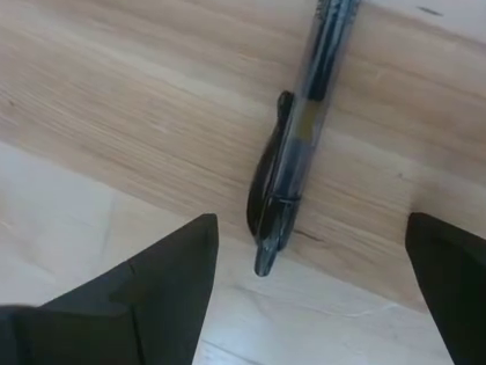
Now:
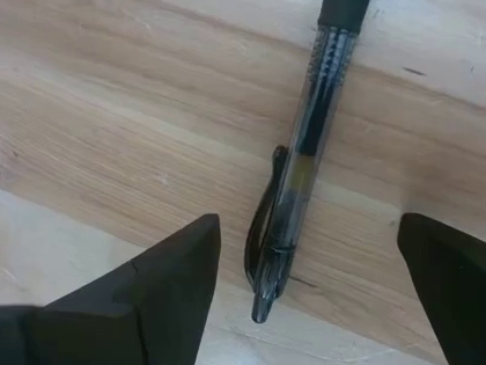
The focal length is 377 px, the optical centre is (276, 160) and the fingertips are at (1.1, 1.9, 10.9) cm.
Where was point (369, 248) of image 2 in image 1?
[375, 200]
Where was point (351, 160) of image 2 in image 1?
[359, 107]
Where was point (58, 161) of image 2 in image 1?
[55, 110]
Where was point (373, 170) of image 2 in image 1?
[381, 118]
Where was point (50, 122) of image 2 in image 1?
[46, 68]
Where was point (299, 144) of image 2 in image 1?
[305, 90]
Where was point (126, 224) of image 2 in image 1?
[126, 175]
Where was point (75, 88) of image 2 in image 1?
[71, 32]
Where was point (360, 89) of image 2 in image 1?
[371, 30]
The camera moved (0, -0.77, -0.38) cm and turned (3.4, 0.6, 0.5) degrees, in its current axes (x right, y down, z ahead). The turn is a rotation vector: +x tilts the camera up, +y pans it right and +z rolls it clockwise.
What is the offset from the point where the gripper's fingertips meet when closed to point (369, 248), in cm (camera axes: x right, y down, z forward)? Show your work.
Same point in image 1: (375, 200)
Lens distortion: small
Without the rotation = (375, 200) rotated by (-3.4, -0.6, -0.5) degrees = (372, 222)
Disparity in y = 222 - 248 = -26 px
Pixels from centre = 222 - 160 = 62 px
Depth = (focal length · move down - pixels from centre · move ahead) / disparity = (377 · (-0.77) - 62 · (-0.38)) / (-26) = (-290.29 - (-23.56)) / (-26) = -266.73 / (-26) = 10.3 cm
Right of the camera = (x - centre x) · depth / focal length = (369 - 276) · 10.3 / 377 = 2.5 cm
Down from the camera = (y - centre y) · depth / focal length = (248 - 160) · 10.3 / 377 = 2.4 cm
From the fingertips = (right, down, depth) - fingertips = (2.5, 2.4, 10.3) - (1.1, 1.9, 10.9) = (1.4, 0.5, -0.6) cm
Between the fingers? yes
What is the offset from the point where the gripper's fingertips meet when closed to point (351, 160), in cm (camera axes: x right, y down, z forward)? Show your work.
Same point in image 1: (359, 107)
Lens distortion: small
Without the rotation = (359, 107) rotated by (-3.4, -0.6, -0.5) degrees = (354, 129)
Disparity in y = 129 - 160 = -31 px
Pixels from centre = 129 - 160 = -31 px
Depth = (focal length · move down - pixels from centre · move ahead) / disparity = (377 · (-0.77) - (-31) · (-0.38)) / (-31) = (-290.29 - 11.78) / (-31) = -302.07 / (-31) = 9.7 cm
Right of the camera = (x - centre x) · depth / focal length = (351 - 276) · 9.7 / 377 = 1.9 cm
Down from the camera = (y - centre y) · depth / focal length = (160 - 160) · 9.7 / 377 = 0.0 cm
From the fingertips = (right, down, depth) - fingertips = (1.9, 0.0, 9.7) - (1.1, 1.9, 10.9) = (0.8, -1.9, -1.2) cm
Between the fingers? no
